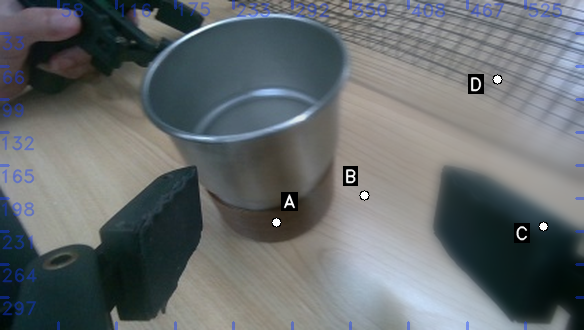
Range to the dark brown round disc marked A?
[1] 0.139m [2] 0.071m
[1] 0.139m
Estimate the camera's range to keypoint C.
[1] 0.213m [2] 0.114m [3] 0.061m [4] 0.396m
[3] 0.061m
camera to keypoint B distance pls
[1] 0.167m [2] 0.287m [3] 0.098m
[1] 0.167m
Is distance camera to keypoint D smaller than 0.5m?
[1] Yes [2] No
[1] Yes
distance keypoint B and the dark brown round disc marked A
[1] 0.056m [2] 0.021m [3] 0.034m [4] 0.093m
[1] 0.056m
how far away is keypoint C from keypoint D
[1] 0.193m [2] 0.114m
[1] 0.193m
